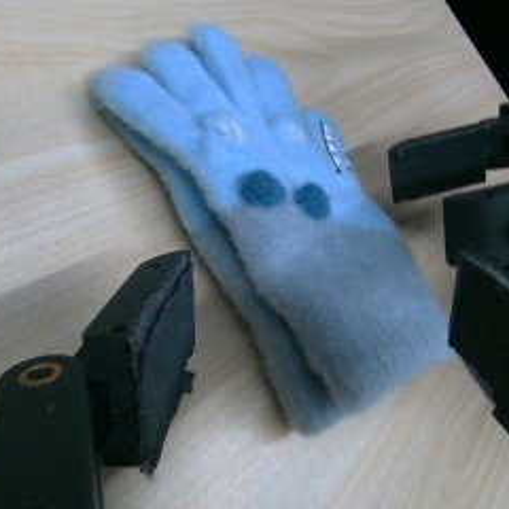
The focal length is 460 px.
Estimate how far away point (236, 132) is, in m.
0.137
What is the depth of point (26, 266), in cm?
10.8
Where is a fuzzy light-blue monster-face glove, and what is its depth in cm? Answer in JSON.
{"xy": [281, 213], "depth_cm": 13.2}
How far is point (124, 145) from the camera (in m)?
0.136
